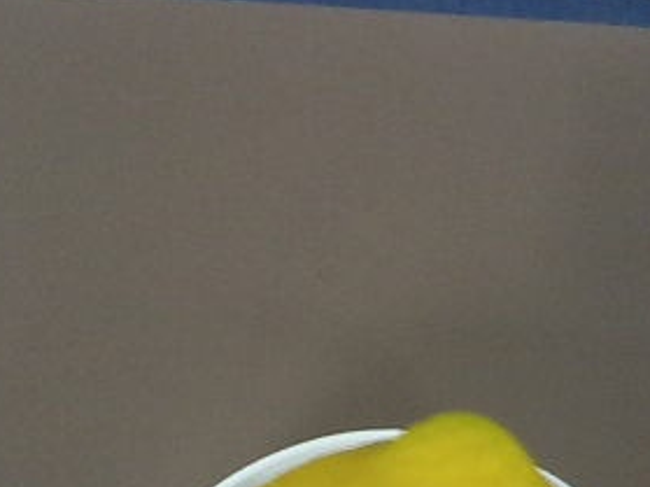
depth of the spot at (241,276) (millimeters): 262
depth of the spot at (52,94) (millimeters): 262
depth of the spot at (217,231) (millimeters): 263
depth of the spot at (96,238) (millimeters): 261
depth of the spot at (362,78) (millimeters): 266
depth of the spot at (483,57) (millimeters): 268
